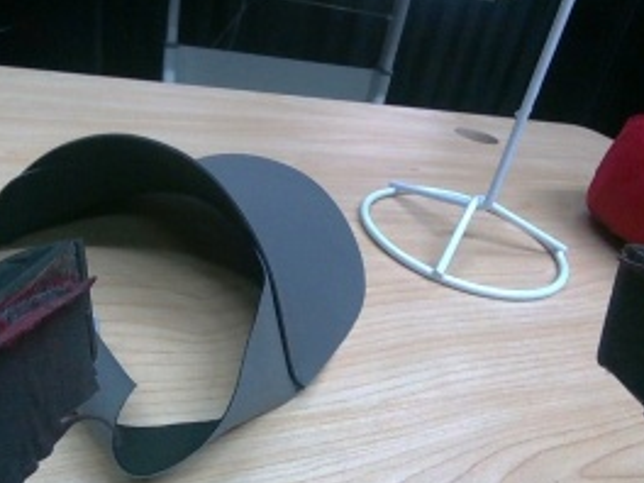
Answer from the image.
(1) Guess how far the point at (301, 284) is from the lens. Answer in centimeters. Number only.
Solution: 23.1
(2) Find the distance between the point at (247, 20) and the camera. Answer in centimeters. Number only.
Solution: 197.6
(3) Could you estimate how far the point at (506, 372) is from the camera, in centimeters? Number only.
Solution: 24.3
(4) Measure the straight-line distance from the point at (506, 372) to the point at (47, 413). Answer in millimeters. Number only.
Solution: 211
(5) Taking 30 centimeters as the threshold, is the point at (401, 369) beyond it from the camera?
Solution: No.
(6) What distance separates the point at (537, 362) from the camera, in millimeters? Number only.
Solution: 254
